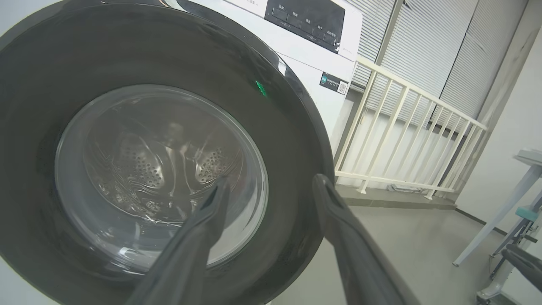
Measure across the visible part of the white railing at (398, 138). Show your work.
Actual span ≈ 90.4 cm
Edges: (377, 182), (423, 90)
Span in pixels = √((423 - 377)² + (182 - 90)²) = 103 px
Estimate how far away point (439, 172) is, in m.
2.419
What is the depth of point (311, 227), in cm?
32.8
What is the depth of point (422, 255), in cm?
133.5
